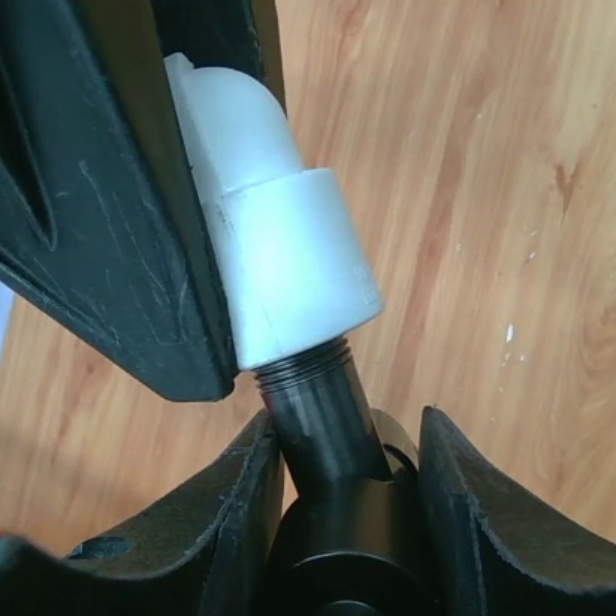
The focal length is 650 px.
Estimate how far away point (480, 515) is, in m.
0.085
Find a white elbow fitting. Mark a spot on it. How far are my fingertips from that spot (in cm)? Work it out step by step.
Where the fingertips would meet: pixel (353, 420), depth ≈ 14.9 cm
White elbow fitting: pixel (302, 292), depth ≈ 10.6 cm
Ahead = object depth − fingertip depth = 10.6 − 14.9 = -4.3 cm
Right of the fingertips ≈ -0.8 cm
Down from the fingertips ≈ -2.6 cm
Total distance = √(ahead² + right² + down²) = √((-4.3)² + (-0.8)² + (-2.6)²) = 5.1 cm
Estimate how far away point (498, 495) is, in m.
0.092
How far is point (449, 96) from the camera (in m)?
0.345
